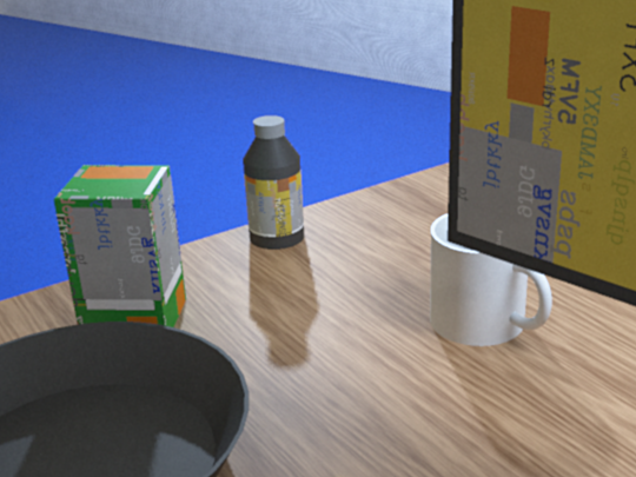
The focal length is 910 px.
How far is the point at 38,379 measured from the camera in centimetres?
71.5

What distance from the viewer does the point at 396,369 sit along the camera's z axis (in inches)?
28.72

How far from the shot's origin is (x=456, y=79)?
57.5cm

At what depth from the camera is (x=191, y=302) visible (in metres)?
0.840

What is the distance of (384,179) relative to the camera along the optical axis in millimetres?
2706

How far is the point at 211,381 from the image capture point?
684mm

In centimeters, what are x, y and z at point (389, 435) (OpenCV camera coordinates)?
(5.2, 14.2, 65.7)

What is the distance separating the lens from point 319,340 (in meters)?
0.772

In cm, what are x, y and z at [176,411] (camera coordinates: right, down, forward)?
(-10.6, 12.9, 68.9)

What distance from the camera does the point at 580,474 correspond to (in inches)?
23.98

